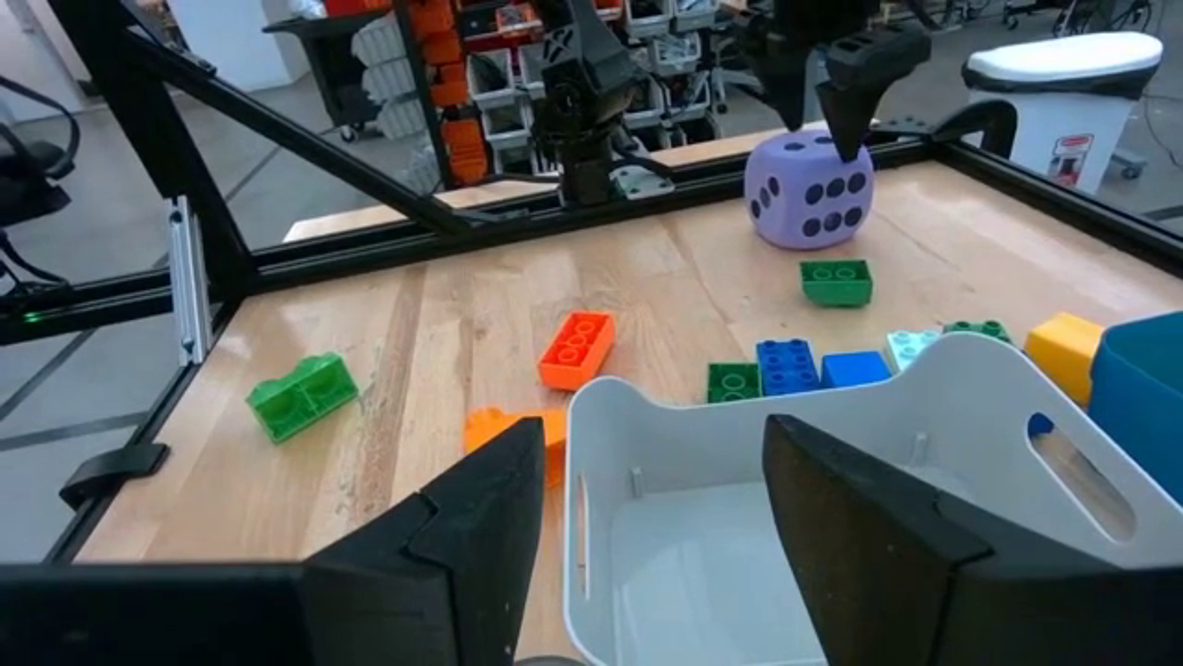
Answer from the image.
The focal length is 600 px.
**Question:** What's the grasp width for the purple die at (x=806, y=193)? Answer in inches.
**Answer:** 3.9in.

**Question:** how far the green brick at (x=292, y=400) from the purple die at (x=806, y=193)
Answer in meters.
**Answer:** 0.403m.

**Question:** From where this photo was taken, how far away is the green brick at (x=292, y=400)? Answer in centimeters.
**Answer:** 39.7cm.

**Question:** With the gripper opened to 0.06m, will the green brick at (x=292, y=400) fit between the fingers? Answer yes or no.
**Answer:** Yes.

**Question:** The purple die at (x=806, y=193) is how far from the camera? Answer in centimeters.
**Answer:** 46.4cm.

